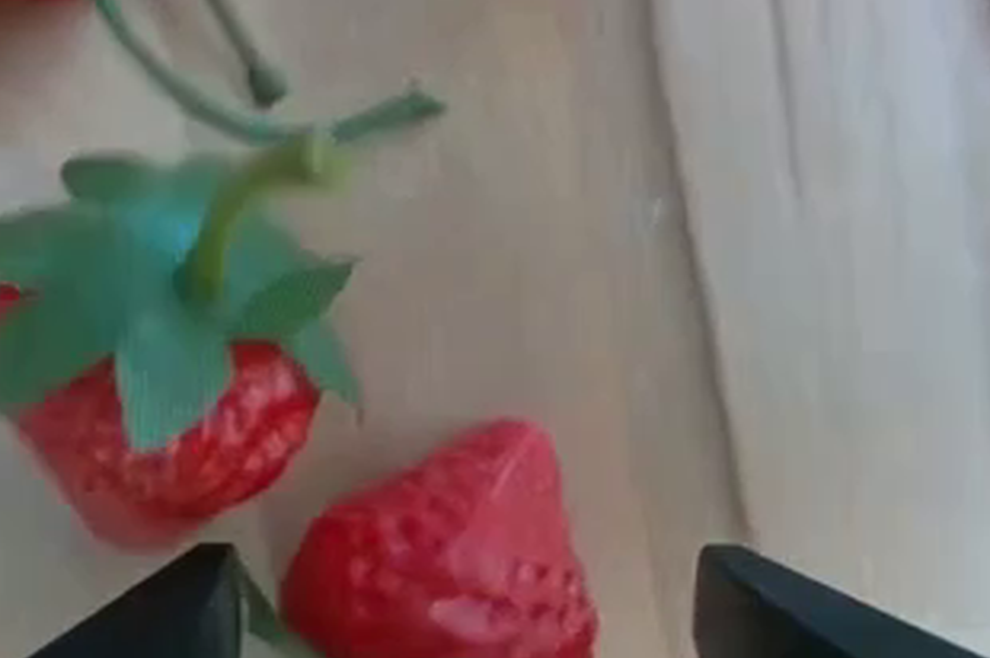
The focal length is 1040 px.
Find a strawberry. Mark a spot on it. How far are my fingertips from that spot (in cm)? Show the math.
Where the fingertips would meet: at (498, 586), depth ≈ 10.9 cm
Strawberry: at (435, 579), depth ≈ 9.7 cm
Forward = object depth - fingertip depth = 9.7 - 10.9 = -1.2 cm
Right of the fingertips ≈ -0.7 cm
Down from the fingertips ≈ -0.3 cm
Straight-line distance = √(forward² + right² + down²) = √((-1.2)² + (-0.7)² + (-0.3)²) = 1.4 cm
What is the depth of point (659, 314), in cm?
12.0
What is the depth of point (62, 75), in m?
0.11
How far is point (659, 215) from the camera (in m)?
0.12
